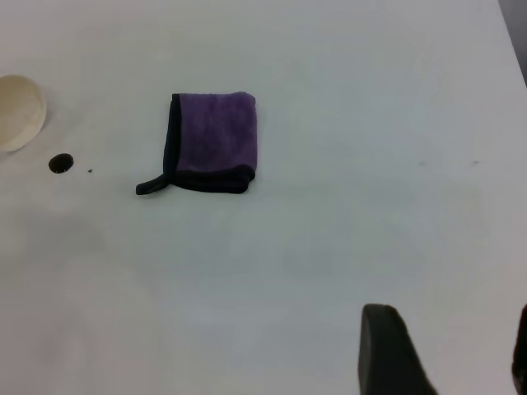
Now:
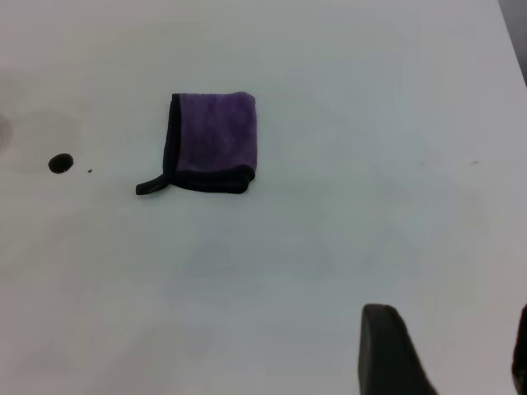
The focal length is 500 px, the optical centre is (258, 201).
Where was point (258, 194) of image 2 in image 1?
[259, 194]
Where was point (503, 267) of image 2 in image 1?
[503, 266]
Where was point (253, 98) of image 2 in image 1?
[253, 98]
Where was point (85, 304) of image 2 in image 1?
[85, 304]
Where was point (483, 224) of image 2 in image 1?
[483, 224]
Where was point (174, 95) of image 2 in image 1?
[174, 95]
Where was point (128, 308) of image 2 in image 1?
[129, 307]
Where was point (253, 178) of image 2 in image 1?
[253, 178]
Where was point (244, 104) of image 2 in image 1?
[244, 104]
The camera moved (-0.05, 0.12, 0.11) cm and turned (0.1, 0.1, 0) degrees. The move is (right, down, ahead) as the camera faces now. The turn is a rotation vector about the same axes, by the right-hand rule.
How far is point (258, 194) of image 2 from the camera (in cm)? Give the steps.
Match in image 1: (259, 194)
Lens distortion: small
Corrected for the turn = (259, 194) rotated by (-0.1, -0.1, 0) degrees = (258, 195)
Disparity in y = 195 - 194 = 1 px, too small to triangulate
Estimated depth ≈ 55.0 cm
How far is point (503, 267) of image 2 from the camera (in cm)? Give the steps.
Match in image 1: (503, 266)
Lens distortion: small
Corrected for the turn = (503, 266) rotated by (-0.1, -0.1, 0) degrees = (502, 267)
Disparity in x = 502 - 503 = -1 px, too small to triangulate
Estimated depth ≈ 50.4 cm
